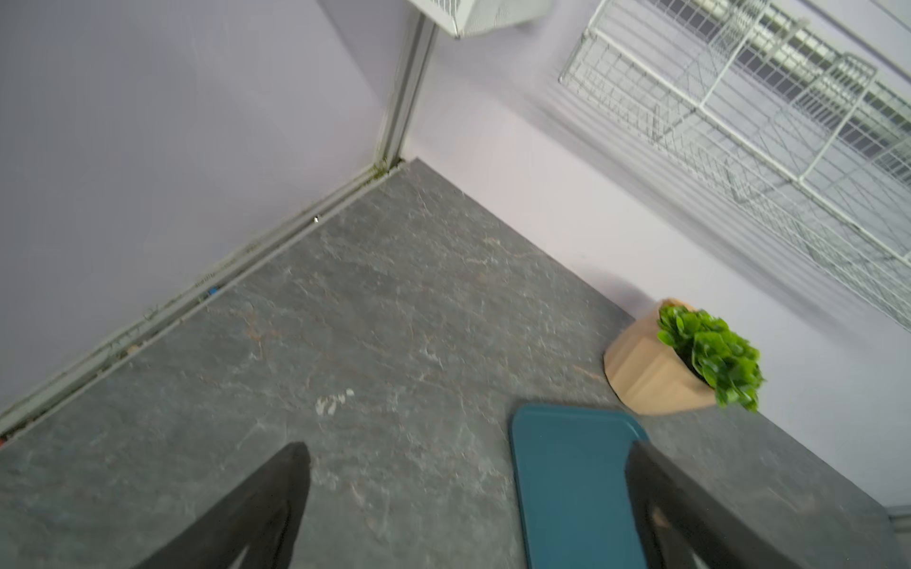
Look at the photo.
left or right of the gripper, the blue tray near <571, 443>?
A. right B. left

A.

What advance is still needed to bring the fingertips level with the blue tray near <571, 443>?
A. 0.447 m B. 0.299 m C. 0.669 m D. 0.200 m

D.

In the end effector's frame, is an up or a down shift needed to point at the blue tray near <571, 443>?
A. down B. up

A.

